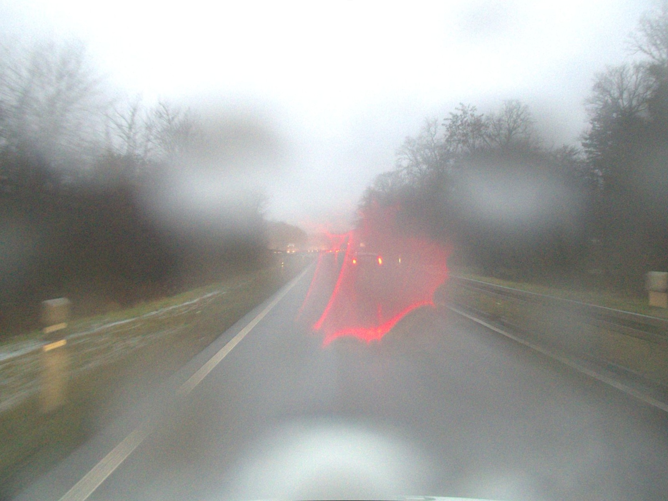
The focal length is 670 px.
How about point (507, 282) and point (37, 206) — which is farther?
point (507, 282)

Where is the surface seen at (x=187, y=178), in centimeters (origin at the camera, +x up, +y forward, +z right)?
(385, 3768, -818)

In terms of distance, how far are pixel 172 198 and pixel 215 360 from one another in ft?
98.8

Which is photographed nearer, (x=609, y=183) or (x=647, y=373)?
(x=647, y=373)

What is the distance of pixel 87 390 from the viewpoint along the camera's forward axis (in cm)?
736

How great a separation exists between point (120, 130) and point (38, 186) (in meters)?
9.75

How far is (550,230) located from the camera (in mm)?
41738

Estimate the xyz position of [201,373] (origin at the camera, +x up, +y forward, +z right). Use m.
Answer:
(-1.47, 8.47, -1.66)

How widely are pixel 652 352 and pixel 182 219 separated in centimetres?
3129

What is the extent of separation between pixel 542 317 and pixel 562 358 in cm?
443

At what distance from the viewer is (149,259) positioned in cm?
3101

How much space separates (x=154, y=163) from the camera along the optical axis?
3098 centimetres

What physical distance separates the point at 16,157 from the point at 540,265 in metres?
32.9

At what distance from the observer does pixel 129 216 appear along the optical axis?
1021 inches

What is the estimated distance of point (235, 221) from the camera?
53498 millimetres

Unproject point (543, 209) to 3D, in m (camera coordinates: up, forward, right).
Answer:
(2.44, 41.76, 13.04)

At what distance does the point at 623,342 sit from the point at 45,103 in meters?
18.8

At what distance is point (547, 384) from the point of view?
26.0 feet

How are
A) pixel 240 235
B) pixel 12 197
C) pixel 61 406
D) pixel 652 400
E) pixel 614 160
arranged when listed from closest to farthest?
pixel 61 406
pixel 652 400
pixel 12 197
pixel 614 160
pixel 240 235

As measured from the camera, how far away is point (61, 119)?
21251 mm

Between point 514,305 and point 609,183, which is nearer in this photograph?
point 514,305

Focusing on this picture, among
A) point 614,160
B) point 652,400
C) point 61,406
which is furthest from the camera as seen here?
point 614,160

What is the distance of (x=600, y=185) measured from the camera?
47.6 metres
